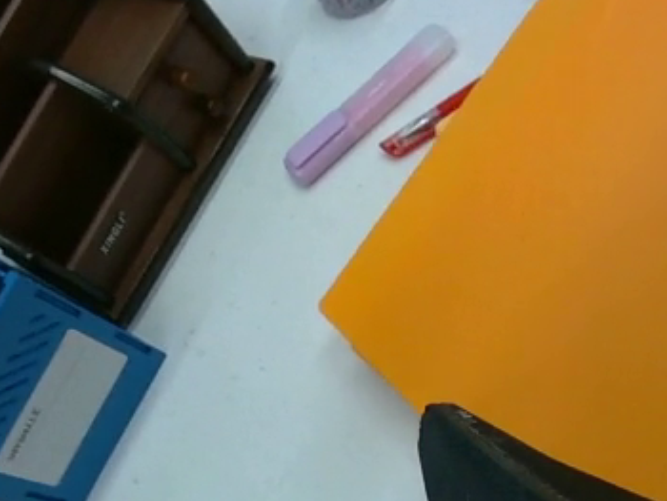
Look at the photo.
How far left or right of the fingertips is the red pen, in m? Right by 0.103 m
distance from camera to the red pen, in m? About 0.414 m
